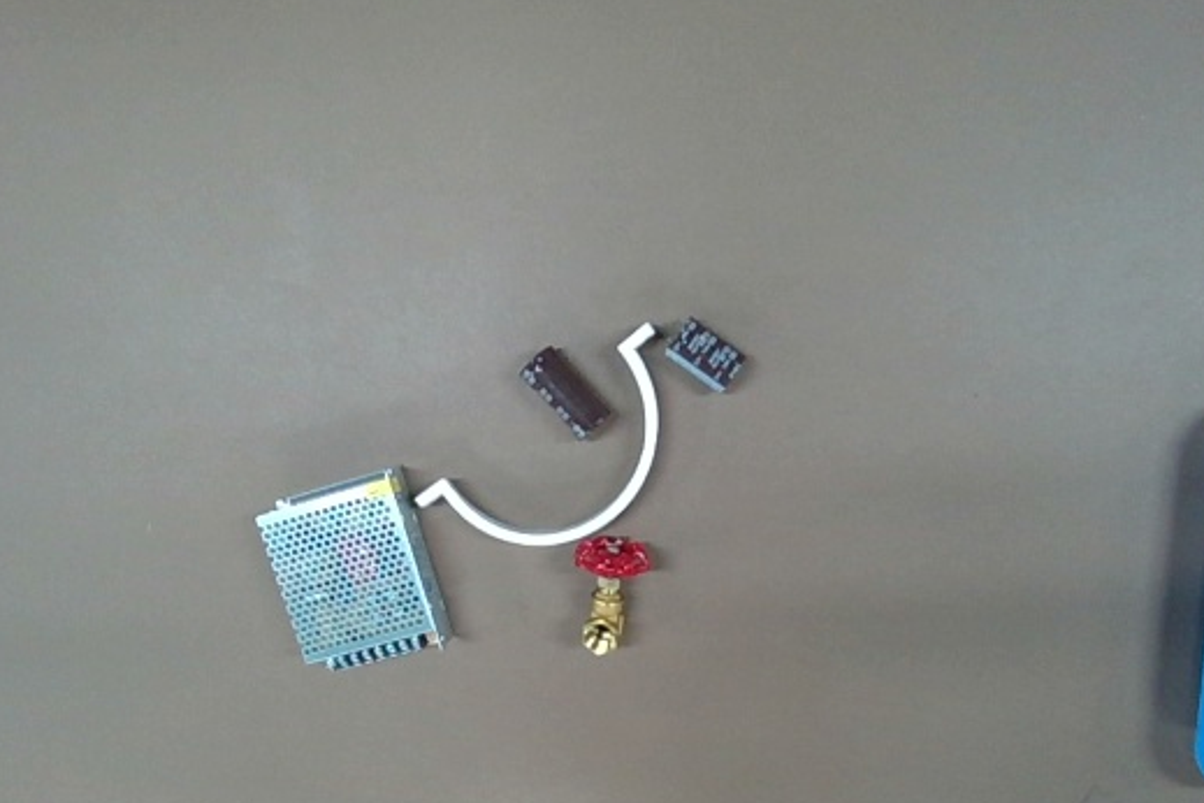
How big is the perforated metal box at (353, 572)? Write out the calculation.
Physical span ≈ 12.4 cm
Endpoints: (327, 488), (380, 659)
Span in pixels = √((380 - 327)² + (659 - 488)²) = 179 px
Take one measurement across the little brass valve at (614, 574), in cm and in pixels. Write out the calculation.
Physical span ≈ 7.0 cm
Endpoints: (611, 538), (620, 640)
Span in pixels = √((620 - 611)² + (640 - 538)²) = 102 px
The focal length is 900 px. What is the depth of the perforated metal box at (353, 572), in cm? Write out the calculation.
Depth = focal length × physical span / span in pixels = 900 × 12.4 / 179 = 62.3 cm
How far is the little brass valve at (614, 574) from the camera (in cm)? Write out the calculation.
Depth = focal length × physical span / span in pixels = 900 × 7.0 / 102 = 61.8 cm
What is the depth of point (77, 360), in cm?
64.2
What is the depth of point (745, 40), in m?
0.571
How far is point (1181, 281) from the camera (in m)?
0.572
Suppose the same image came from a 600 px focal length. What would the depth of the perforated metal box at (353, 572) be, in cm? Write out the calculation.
Depth = focal length × physical span / span in pixels = 600 × 12.4 / 179 = 41.6 cm
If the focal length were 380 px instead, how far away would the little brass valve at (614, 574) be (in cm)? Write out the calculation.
Depth = focal length × physical span / span in pixels = 380 × 7.0 / 102 = 26.1 cm
